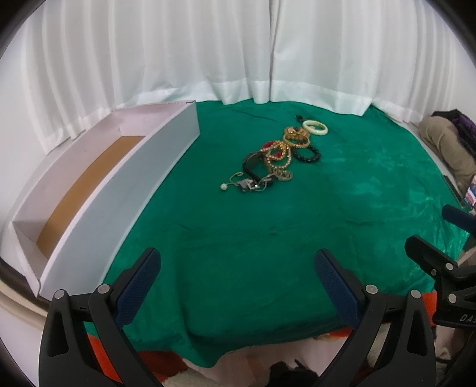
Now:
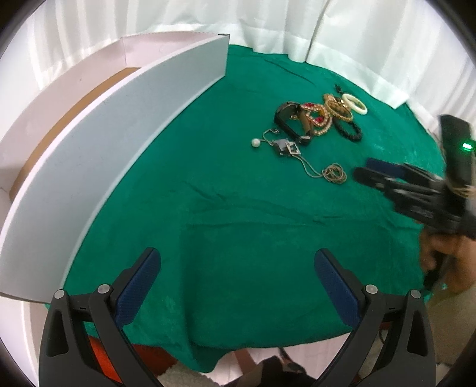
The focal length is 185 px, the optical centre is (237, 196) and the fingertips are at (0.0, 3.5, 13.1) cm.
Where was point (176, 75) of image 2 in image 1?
[160, 147]
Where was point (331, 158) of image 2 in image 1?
[289, 184]
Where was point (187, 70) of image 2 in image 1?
[167, 141]
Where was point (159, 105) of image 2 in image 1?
[151, 172]
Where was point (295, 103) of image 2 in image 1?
[258, 152]
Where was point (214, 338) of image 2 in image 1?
[206, 328]
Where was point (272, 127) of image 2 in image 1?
[238, 172]
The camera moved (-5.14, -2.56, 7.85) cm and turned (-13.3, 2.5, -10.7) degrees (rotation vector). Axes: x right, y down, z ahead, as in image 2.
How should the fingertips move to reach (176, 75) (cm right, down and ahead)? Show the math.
Same point in image 1: (160, 147)
Lens distortion: too large to triangulate
Depth: about 19.6 cm
Right of the camera: about -8.0 cm
Down from the camera: about -16.0 cm
Offset = (right, down, depth) - fingertips = (-8.0, -16.0, 19.6) - (0.0, 3.5, 13.1) = (-8.0, -19.5, 6.5) cm
Between the fingers? no
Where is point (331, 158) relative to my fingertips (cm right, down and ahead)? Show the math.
Same point in image 1: (289, 184)
Lens distortion: too large to triangulate
Depth: about 24.3 cm
Right of the camera: about 13.9 cm
Down from the camera: about -5.6 cm
Offset = (right, down, depth) - fingertips = (13.9, -5.6, 24.3) - (0.0, 3.5, 13.1) = (13.9, -9.1, 11.2) cm
Between the fingers? no
